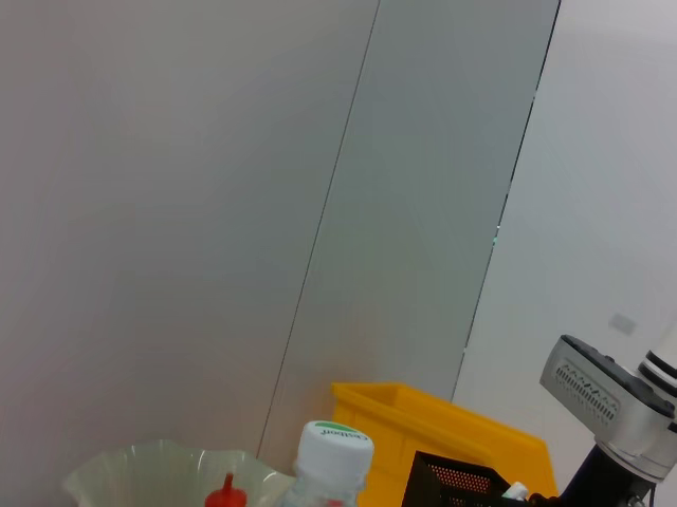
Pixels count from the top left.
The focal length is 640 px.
* **the plate at 159,464 depth:** 21.0 in
* **the bottle cap at 333,445 depth:** 10.5 in
* **the point at 132,287 depth:** 19.8 in
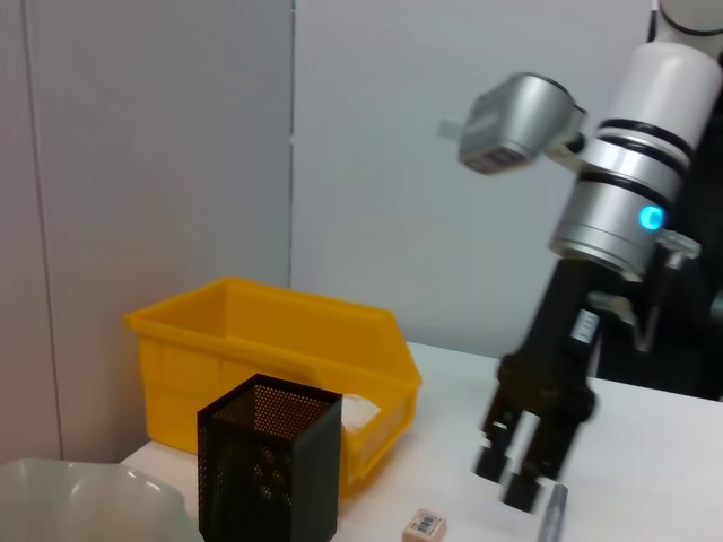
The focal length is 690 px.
* **the point at 525,20 depth:** 30.4 in
* **the point at 318,182 depth:** 34.9 in
* **the eraser at 424,523 depth:** 19.6 in
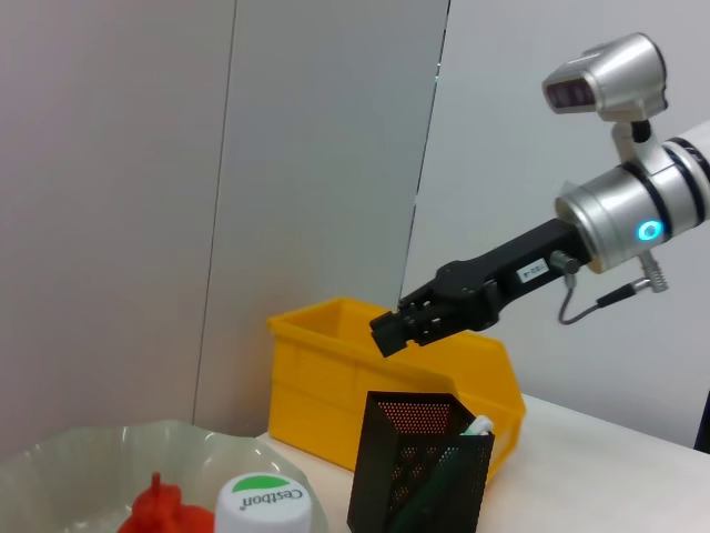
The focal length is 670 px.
* **the grey wall at 222,167 depth:** 22.6 in
* **the point at 443,28 depth:** 34.7 in
* **the point at 128,352 depth:** 20.8 in
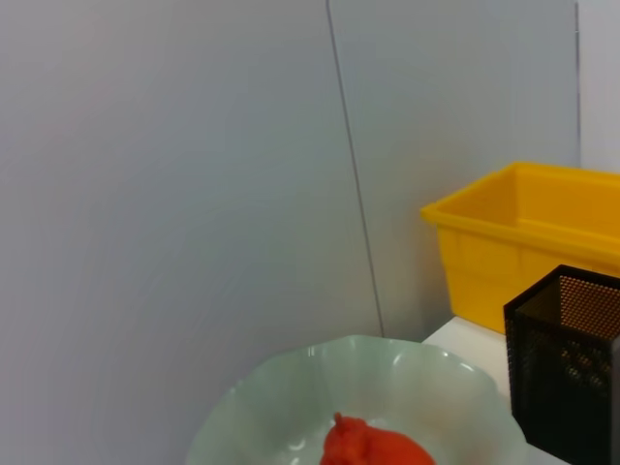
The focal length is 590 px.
* **the point at 203,438 depth:** 16.1 in
* **the trash can at 523,233 depth:** 18.1 in
* **the pen holder at 567,358 depth:** 14.3 in
